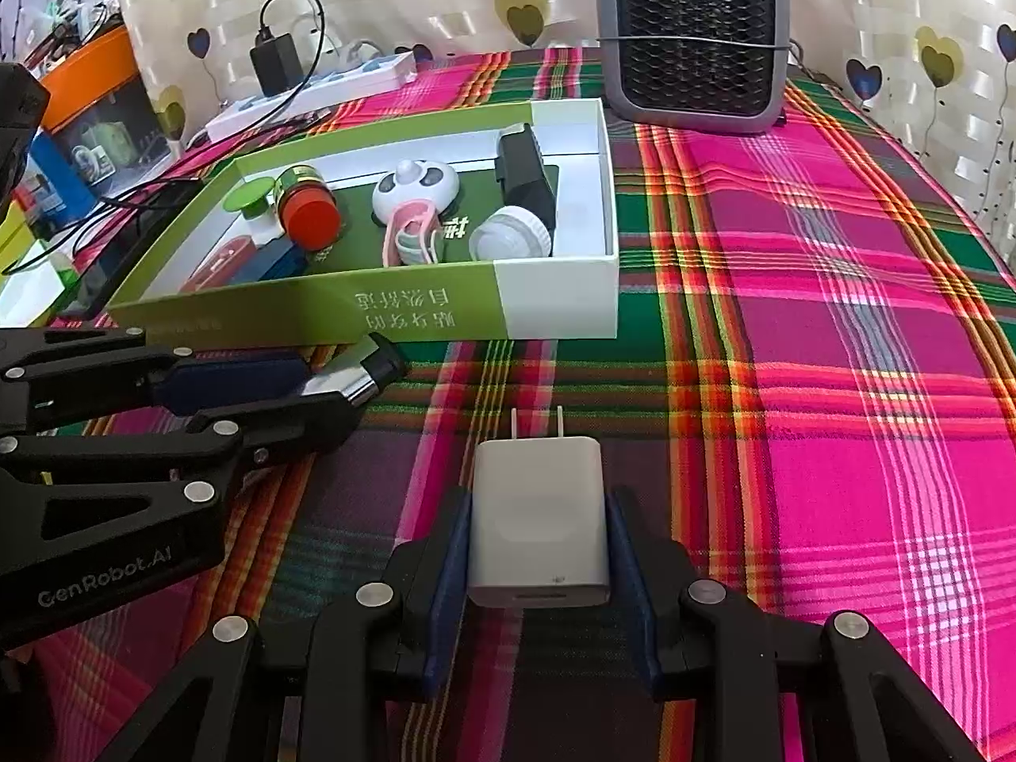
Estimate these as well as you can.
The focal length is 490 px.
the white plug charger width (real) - 1.2 inches.
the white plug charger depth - 4.2 inches.
